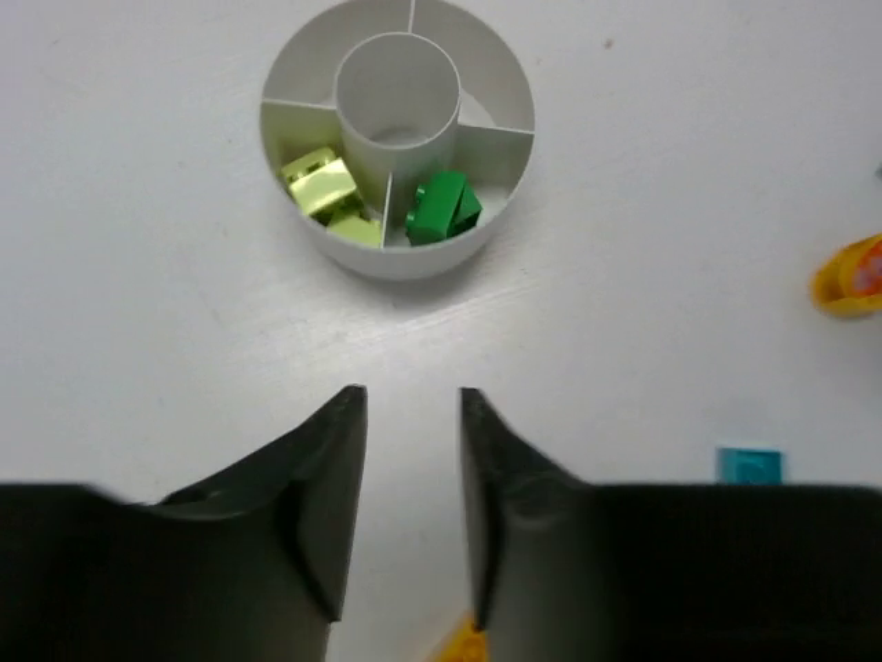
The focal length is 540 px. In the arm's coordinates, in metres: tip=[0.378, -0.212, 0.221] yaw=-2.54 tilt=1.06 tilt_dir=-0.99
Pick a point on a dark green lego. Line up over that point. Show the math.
Dark green lego: at (445, 210)
Going straight down, the gripper lands at: (408, 416)
Gap right in the picture ≈ 0.016 m
Gap up in the picture ≈ 0.098 m
Picture right, in the arm's axes = (cos(yaw), sin(yaw)) = (cos(-2.54), sin(-2.54)) = (-0.824, -0.566)
Picture up, in the arm's axes = (-sin(yaw), cos(yaw)) = (0.566, -0.824)
Move = gap right × picture right + gap up × picture up = 0.016 × (-0.824, -0.566) + 0.098 × (0.566, -0.824) = (0.042, -0.090) m
Goal = tip + move = (0.378, -0.212) + (0.042, -0.090) = (0.420, -0.302) m
Length of the move = √(0.042² + (-0.090)²) = 0.099 m
Lined up to begin with (within 0.02 m)? 0.099 ≥ 0.02, so no
